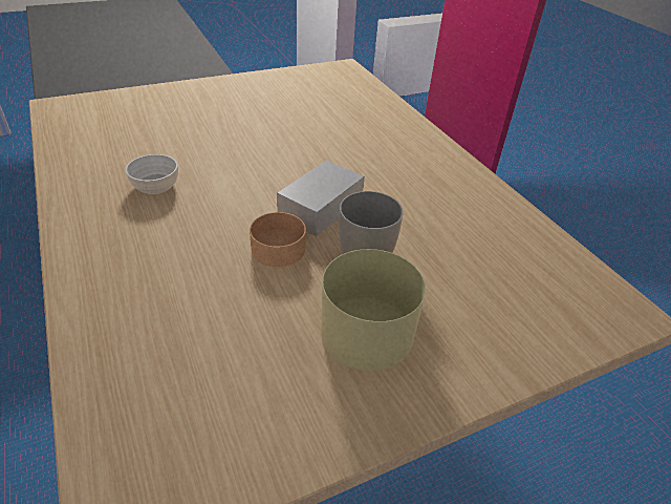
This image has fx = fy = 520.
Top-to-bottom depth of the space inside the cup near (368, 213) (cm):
9
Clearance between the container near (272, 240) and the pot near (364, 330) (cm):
11
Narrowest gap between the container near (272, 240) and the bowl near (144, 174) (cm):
20
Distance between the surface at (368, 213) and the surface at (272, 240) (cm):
16
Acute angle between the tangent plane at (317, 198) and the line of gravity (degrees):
90
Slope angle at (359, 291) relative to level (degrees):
89
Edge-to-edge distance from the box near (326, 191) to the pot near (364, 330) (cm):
16
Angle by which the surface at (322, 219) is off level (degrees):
90
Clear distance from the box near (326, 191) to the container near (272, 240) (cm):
2
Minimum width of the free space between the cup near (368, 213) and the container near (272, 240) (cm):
5
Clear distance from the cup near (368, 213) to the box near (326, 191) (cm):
5
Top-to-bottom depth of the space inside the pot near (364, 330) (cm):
9
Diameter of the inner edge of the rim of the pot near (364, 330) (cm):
13
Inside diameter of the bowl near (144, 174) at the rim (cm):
9
